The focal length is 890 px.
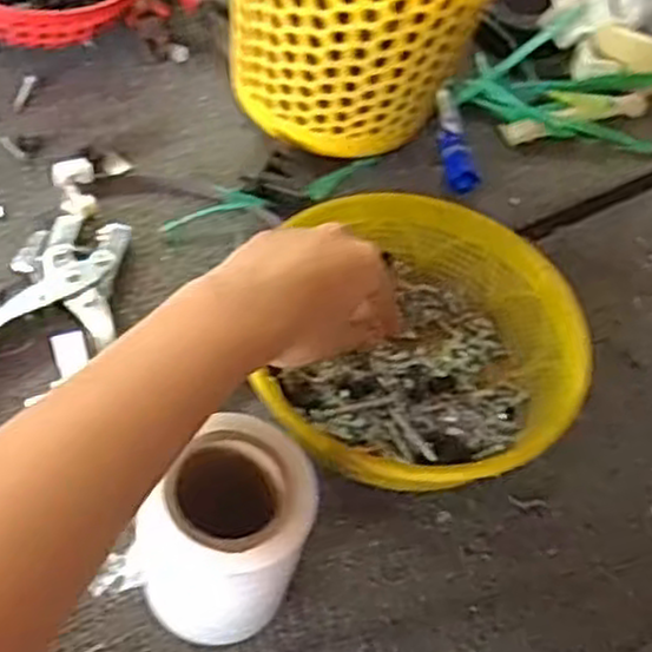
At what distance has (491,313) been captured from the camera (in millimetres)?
584

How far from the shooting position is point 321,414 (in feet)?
1.631

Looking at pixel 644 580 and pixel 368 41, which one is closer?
pixel 644 580

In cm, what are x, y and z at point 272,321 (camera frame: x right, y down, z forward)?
(-2.4, -0.2, 39.1)

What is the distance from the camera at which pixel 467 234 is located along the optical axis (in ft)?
1.855

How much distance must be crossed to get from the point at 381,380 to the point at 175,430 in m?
0.207

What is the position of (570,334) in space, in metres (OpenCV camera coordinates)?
(0.139, 0.005, 0.524)

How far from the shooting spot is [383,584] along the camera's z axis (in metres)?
0.479

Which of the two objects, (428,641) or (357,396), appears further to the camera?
(357,396)

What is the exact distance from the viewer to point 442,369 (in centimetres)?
55.0

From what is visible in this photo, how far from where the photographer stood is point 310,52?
591 millimetres

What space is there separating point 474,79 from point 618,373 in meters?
0.280

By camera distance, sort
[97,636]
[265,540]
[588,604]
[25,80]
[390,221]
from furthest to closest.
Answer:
[25,80], [390,221], [588,604], [97,636], [265,540]

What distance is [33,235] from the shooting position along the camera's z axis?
578 millimetres

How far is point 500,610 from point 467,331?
17.7 centimetres

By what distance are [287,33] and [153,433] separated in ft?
1.145

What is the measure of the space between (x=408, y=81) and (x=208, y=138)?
0.157 metres

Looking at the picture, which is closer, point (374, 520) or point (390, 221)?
point (374, 520)

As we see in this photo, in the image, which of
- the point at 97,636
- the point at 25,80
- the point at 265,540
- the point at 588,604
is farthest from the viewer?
the point at 25,80

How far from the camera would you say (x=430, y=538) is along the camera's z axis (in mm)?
501

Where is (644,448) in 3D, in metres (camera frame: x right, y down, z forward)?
(0.195, 0.077, 0.565)

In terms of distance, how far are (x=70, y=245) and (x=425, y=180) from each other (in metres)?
0.271

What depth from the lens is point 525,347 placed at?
563 mm
